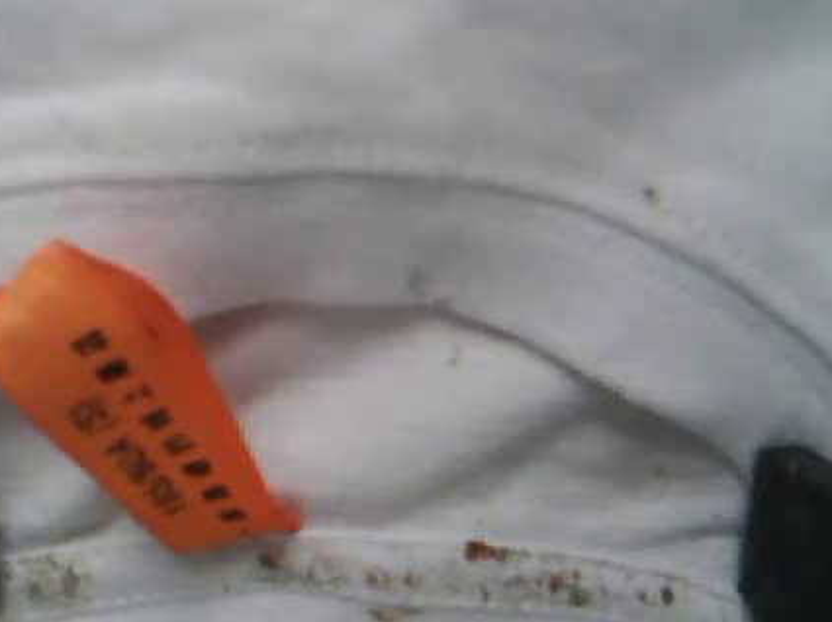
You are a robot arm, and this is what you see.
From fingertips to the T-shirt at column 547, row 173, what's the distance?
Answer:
4.9 centimetres.
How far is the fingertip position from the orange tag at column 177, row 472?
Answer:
2.6 centimetres.
